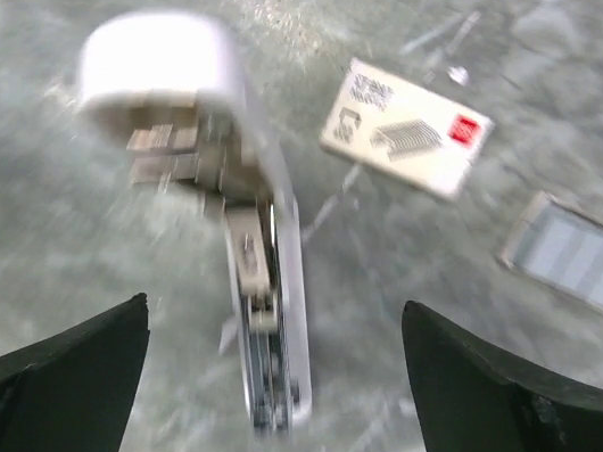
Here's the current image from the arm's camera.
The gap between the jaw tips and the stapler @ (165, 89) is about 9.3 cm.
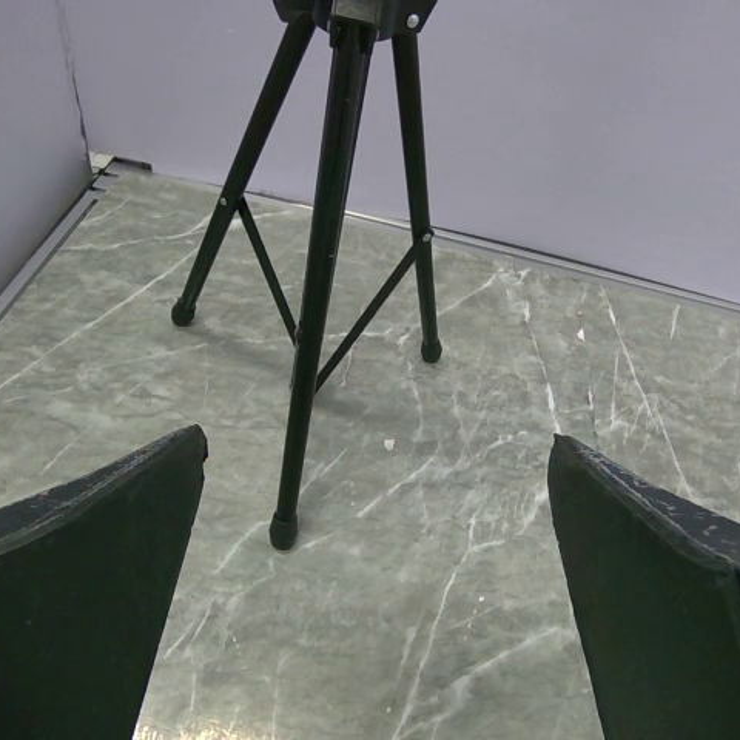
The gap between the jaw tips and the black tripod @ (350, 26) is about 19.1 cm.
